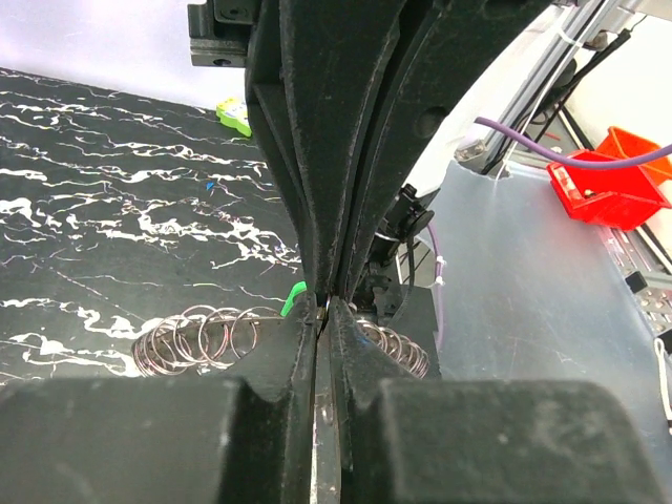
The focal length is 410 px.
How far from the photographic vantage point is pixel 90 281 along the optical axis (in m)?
0.431

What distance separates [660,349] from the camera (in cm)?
60.3

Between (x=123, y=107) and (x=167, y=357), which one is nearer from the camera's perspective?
(x=167, y=357)

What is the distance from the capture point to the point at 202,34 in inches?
5.05

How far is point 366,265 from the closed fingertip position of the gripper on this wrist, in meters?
0.396

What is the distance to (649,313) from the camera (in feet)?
2.112

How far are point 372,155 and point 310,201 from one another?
21mm

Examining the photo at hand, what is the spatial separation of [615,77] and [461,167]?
2.207 metres

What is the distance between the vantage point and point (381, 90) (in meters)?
0.094

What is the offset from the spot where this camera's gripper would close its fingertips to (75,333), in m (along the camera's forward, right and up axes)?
(0.245, -0.244, -0.057)

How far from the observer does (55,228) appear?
0.457 metres

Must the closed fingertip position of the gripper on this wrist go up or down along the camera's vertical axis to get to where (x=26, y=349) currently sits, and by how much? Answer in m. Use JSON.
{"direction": "down", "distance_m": 0.068}

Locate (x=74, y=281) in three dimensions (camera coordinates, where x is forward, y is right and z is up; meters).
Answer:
(0.426, -0.266, -0.028)

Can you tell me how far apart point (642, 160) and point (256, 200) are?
44.2 centimetres

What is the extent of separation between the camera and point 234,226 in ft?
1.734

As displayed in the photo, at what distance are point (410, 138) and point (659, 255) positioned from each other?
2.922ft

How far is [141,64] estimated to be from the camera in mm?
623

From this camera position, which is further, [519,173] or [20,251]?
[519,173]

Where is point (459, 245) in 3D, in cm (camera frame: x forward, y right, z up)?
(62.5, 19.9, 1.6)

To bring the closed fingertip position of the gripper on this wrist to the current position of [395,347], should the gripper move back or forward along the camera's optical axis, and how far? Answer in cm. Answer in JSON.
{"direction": "forward", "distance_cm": 32.1}

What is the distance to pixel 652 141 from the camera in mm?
2100

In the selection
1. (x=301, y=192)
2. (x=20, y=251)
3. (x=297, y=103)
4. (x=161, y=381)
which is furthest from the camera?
(x=20, y=251)

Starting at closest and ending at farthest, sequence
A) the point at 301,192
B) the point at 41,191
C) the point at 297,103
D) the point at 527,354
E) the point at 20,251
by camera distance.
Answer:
1. the point at 297,103
2. the point at 301,192
3. the point at 20,251
4. the point at 41,191
5. the point at 527,354

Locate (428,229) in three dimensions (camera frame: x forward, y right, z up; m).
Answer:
(0.624, 0.152, 0.039)

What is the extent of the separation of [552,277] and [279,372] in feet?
2.182

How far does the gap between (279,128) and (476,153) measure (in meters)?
0.715

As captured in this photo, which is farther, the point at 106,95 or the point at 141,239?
the point at 106,95
